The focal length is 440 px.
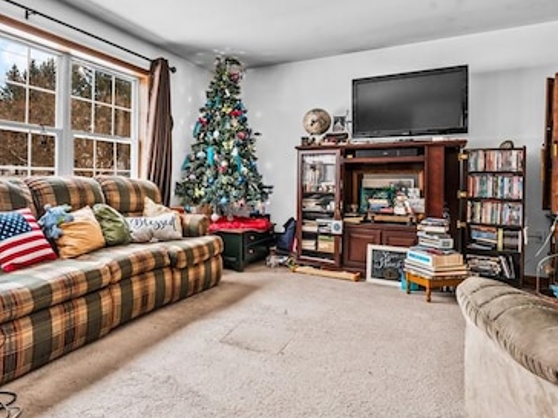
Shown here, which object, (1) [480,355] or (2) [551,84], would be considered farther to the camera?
(2) [551,84]

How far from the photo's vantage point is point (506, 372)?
4.88ft

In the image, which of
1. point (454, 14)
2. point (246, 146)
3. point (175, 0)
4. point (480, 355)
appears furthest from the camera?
point (246, 146)

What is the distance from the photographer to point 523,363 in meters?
1.33

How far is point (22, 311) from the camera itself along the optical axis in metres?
1.83

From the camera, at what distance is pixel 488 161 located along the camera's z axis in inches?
172

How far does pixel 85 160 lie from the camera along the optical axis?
386 cm

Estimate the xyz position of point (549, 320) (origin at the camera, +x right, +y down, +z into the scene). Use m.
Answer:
(0.74, 0.31, 1.41)

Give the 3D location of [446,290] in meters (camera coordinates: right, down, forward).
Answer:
(1.35, 0.66, 4.04)

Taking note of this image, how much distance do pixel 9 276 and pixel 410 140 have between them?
381cm

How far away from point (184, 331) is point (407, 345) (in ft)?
4.18

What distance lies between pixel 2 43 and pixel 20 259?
1854mm

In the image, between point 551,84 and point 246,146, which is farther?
point 246,146

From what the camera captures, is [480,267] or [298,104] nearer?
[480,267]

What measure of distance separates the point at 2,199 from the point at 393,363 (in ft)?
8.03

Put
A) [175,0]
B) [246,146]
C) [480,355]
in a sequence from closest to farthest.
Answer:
[480,355], [175,0], [246,146]

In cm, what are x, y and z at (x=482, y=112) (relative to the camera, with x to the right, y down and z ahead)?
(192, -96, 463)

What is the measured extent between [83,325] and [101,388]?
46cm

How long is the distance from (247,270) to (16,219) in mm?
2547

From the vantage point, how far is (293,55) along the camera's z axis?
514 cm

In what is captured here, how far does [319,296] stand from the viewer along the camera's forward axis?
3689mm

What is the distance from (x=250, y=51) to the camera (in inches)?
192

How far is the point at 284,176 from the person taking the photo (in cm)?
549
